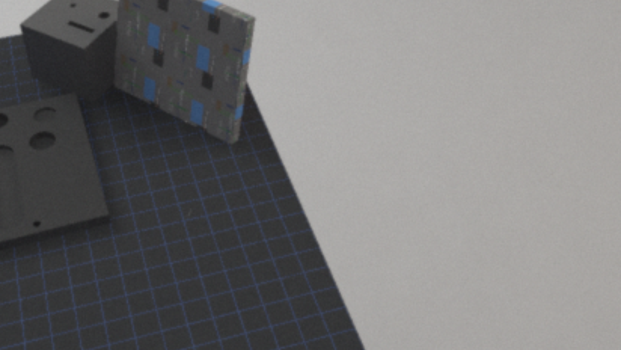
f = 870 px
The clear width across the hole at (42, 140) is 2.4 cm.
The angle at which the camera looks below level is 47 degrees.
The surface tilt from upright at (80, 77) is 0 degrees.
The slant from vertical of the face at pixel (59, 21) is 90 degrees.
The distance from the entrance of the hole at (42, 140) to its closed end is 0.7 cm.
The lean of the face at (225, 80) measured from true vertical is 14 degrees.
